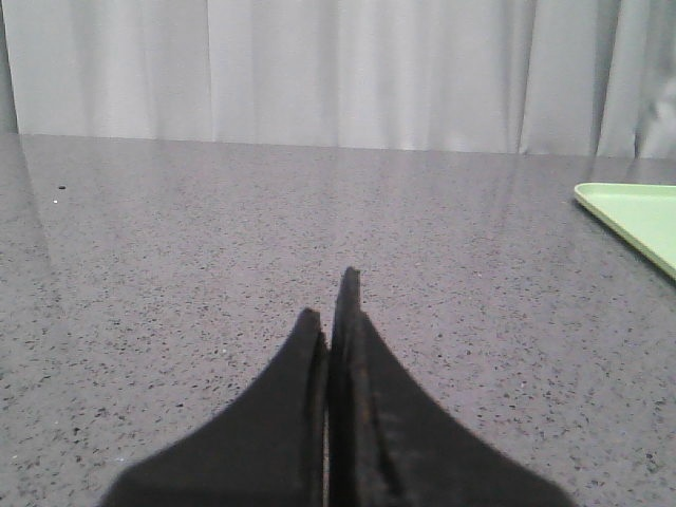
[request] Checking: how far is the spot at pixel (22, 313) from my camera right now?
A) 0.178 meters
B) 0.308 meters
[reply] B) 0.308 meters
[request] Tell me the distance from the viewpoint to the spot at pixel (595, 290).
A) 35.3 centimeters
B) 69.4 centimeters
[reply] A) 35.3 centimeters
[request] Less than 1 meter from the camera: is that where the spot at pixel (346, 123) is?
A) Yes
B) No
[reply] A) Yes
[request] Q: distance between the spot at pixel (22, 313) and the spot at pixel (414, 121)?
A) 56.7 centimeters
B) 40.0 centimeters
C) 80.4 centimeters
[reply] A) 56.7 centimeters
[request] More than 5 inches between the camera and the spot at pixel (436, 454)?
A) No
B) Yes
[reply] A) No
